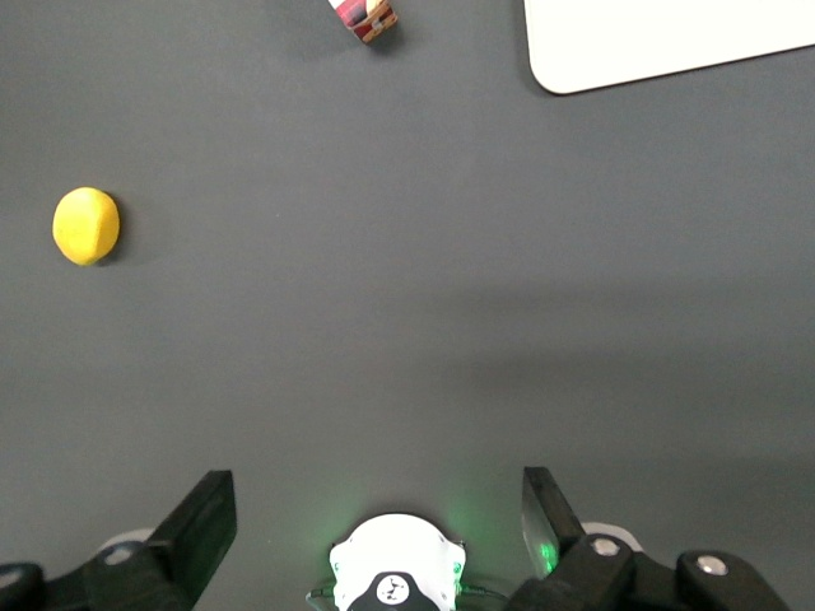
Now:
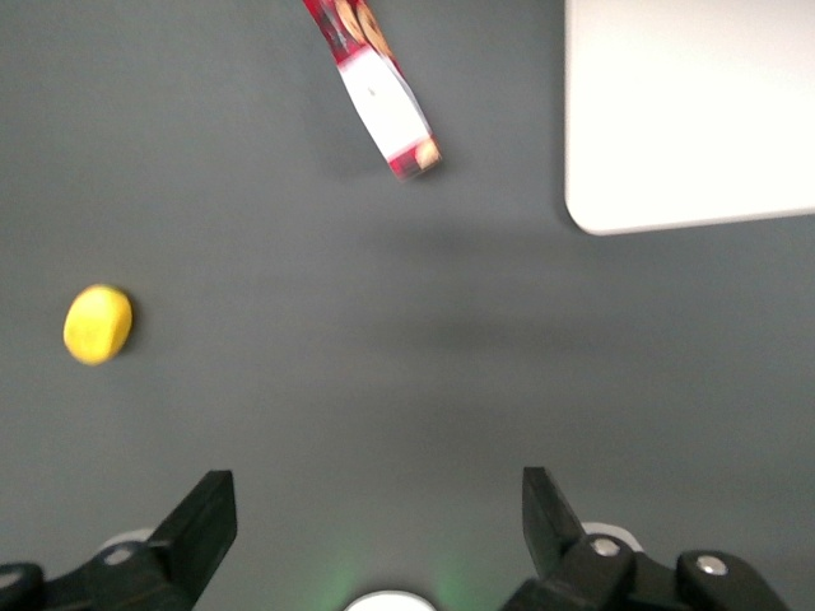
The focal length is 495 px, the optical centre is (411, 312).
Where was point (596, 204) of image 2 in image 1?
[563, 61]
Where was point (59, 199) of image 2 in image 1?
[39, 101]
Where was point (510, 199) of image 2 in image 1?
[474, 64]
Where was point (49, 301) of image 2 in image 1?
[38, 207]
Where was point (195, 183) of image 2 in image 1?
[166, 76]
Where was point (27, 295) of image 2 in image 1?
[18, 203]
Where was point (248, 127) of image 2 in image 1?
[211, 10]
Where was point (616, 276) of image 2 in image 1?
[591, 139]
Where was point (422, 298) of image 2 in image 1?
[395, 177]
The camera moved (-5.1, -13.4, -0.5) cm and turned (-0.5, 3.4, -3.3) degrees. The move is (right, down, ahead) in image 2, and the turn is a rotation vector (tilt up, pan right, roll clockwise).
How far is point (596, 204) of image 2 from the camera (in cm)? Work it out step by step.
Match in image 1: (563, 61)
Lens distortion: small
Corrected for the turn = (563, 61) rotated by (0.5, -3.4, 3.3) degrees = (546, 68)
Shift in y = 68 - 204 = -136 px
Pixels from centre = 68 - 312 = -244 px
Depth = (focal length · move down - pixels from centre · move ahead) / shift = (495 · (-13.4) - (-244) · (-0.5)) / (-136) = (-6633 - 122) / (-136) = -6755 / (-136) = 49.7 cm
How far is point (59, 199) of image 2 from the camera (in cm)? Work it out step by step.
Match in image 1: (39, 101)
Lens distortion: small
Corrected for the turn = (39, 101) rotated by (0.5, -3.4, 3.3) degrees = (3, 63)
Shift in y = 63 - 199 = -136 px
Pixels from centre = 63 - 312 = -249 px
Depth = (focal length · move down - pixels from centre · move ahead) / shift = (495 · (-13.4) - (-249) · (-0.5)) / (-136) = (-6633 - 124.5) / (-136) = -6757.5 / (-136) = 49.7 cm
